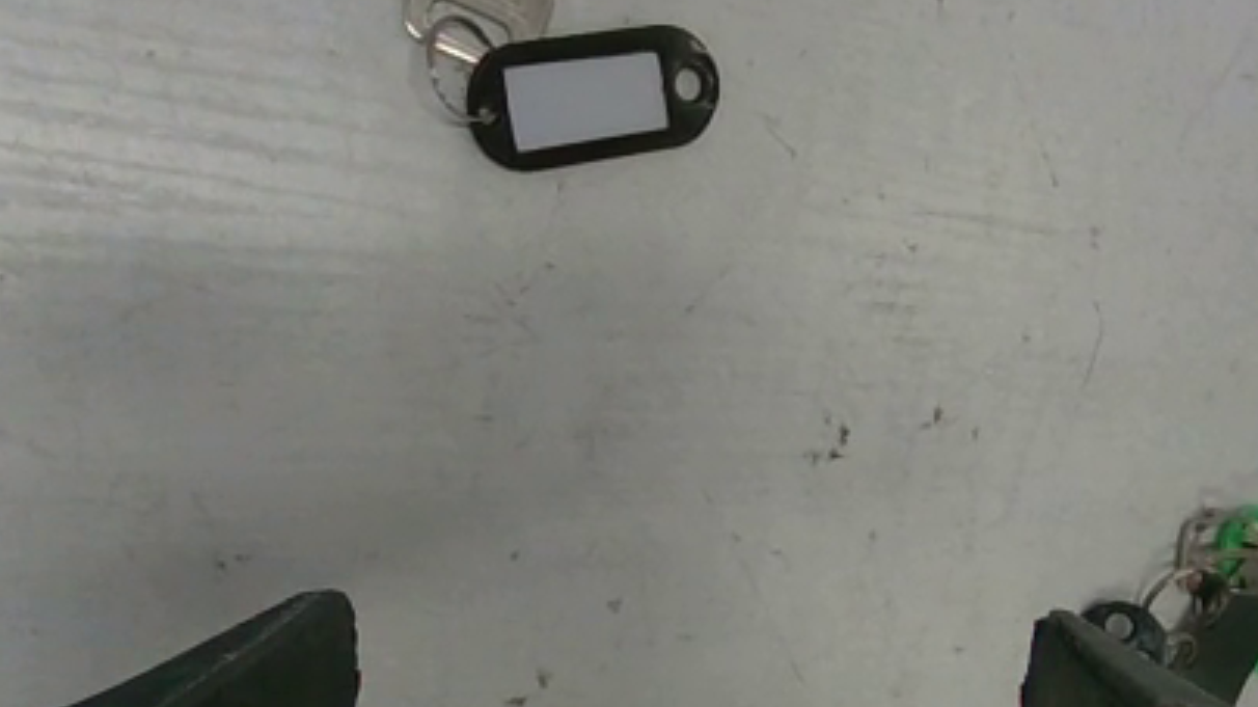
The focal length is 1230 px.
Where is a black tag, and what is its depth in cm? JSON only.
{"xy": [555, 101], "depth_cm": 21.7}
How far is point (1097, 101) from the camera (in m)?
0.271
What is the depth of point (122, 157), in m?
0.191
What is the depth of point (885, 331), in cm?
25.7
